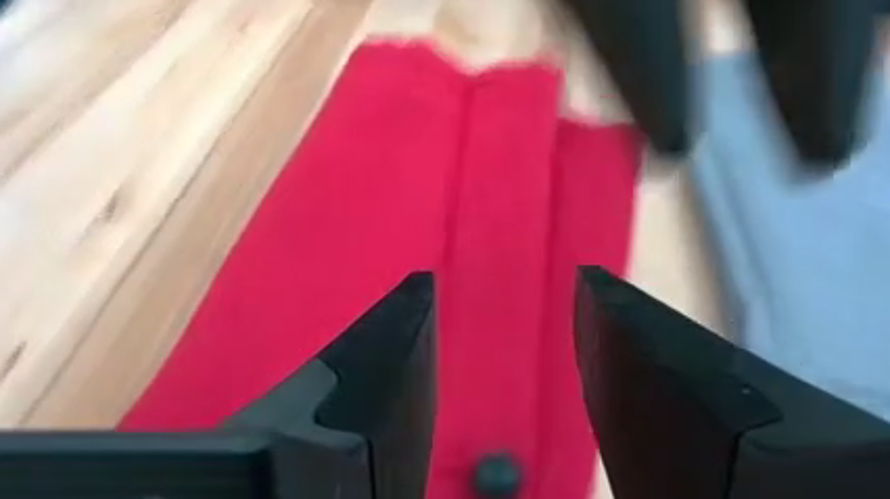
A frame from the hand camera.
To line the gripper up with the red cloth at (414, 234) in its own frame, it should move 2cm left and 6cm down.
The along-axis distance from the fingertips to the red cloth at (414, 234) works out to 15cm.
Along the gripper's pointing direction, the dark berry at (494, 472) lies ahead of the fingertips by 5cm.
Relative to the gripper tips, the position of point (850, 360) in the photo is lower.
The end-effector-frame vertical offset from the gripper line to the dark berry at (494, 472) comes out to 9cm down.
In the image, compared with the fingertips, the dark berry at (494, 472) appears lower.
